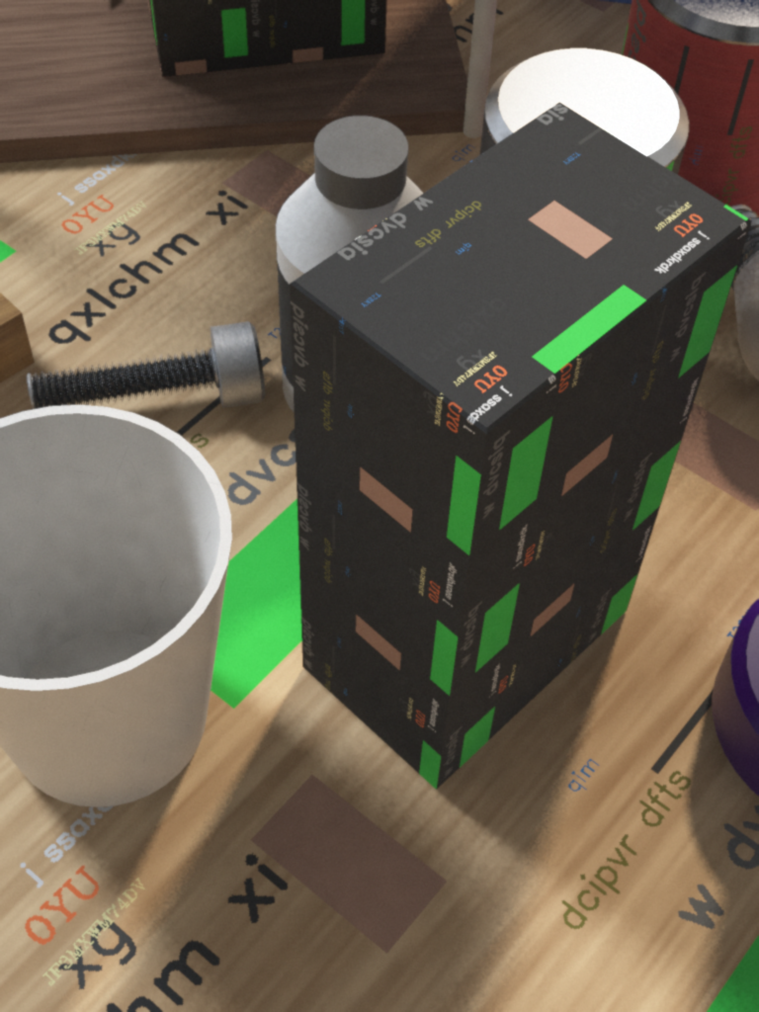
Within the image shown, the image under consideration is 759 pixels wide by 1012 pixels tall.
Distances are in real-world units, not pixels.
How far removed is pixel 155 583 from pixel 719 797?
7.52 inches

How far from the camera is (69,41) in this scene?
644 millimetres

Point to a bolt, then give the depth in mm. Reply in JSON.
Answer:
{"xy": [220, 367], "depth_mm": 513}

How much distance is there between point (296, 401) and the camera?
1.177 feet

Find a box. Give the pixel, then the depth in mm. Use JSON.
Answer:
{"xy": [495, 425], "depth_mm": 303}

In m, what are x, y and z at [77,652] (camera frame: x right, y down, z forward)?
(-0.100, 0.048, 0.468)

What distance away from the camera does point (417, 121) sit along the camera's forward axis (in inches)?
24.59

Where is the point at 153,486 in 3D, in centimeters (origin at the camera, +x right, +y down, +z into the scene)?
(-6.6, -0.6, 41.7)

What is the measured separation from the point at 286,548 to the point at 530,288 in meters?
0.197

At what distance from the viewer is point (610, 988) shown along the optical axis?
41.2 cm

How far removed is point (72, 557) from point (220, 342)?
0.110m

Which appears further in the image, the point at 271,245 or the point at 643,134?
the point at 271,245

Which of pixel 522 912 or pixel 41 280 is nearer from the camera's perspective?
pixel 522 912

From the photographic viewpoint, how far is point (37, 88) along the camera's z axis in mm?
624

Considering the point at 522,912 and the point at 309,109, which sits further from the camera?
the point at 309,109

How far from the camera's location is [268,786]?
1.465 ft

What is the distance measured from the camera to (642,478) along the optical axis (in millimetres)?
406

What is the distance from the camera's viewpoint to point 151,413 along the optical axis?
0.534m

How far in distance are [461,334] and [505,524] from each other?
52mm
